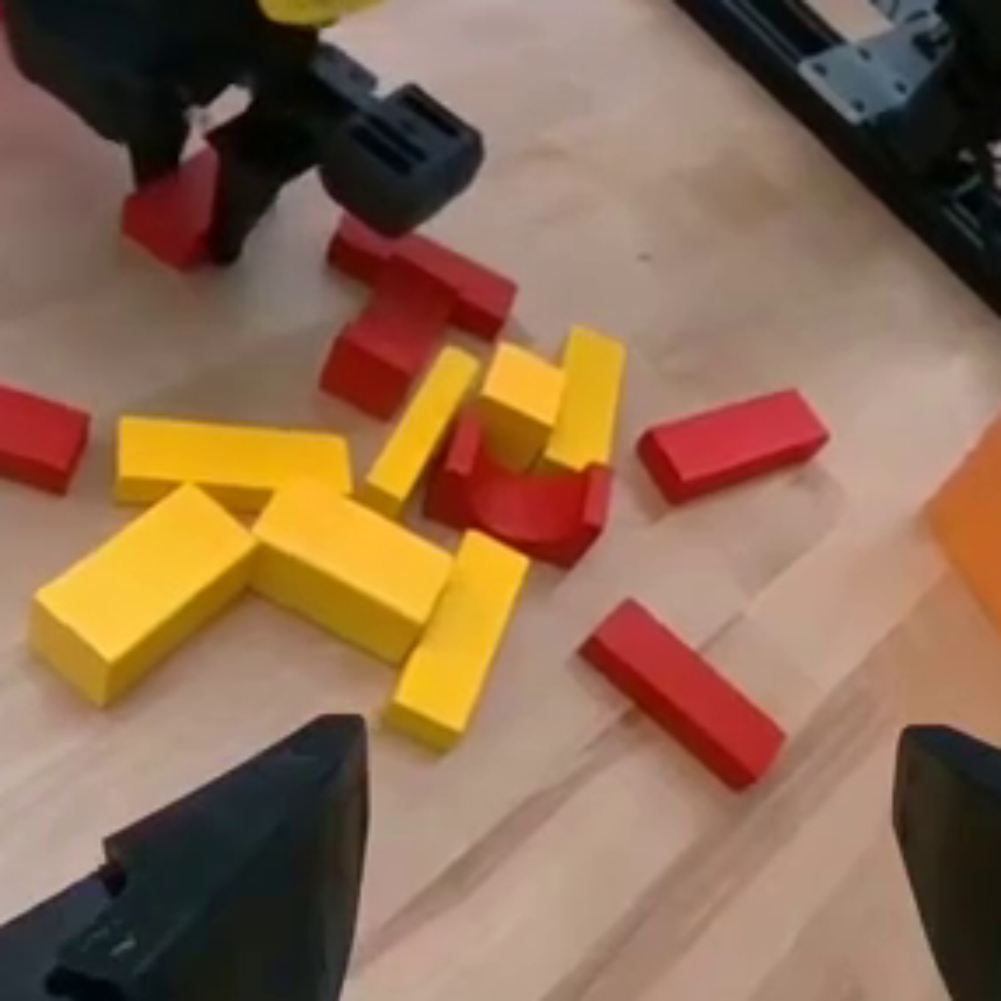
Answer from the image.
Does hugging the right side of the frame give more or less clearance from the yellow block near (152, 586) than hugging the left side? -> More
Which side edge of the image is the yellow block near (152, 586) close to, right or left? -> Left
